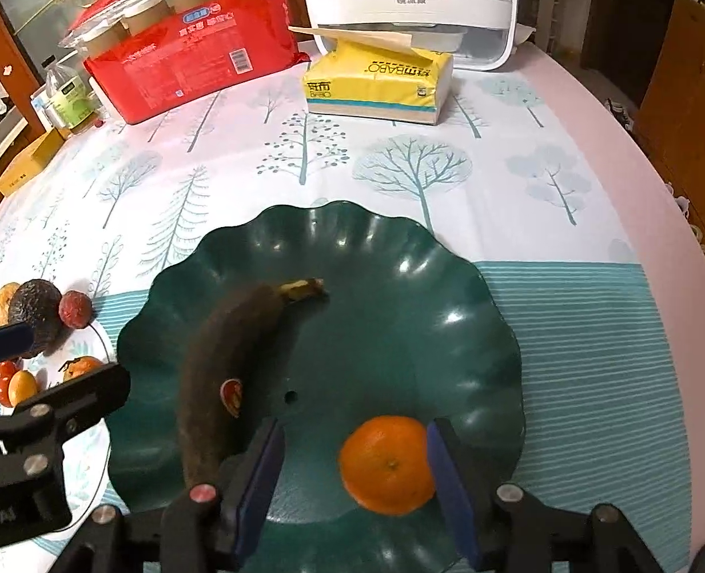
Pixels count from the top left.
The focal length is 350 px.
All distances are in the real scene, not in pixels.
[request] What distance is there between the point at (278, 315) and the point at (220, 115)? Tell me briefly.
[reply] Estimated: 31.4 centimeters.
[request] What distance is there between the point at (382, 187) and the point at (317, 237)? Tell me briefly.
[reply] Estimated: 7.7 centimeters.
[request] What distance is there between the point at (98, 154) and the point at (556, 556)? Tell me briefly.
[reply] Estimated: 62.3 centimeters.
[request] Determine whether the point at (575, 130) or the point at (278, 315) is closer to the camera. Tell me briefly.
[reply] Closer: the point at (278, 315)
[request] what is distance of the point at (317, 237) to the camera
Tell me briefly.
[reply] Approximately 21.9 centimeters.
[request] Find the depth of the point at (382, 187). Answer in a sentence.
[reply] It's roughly 26.1 centimeters from the lens.
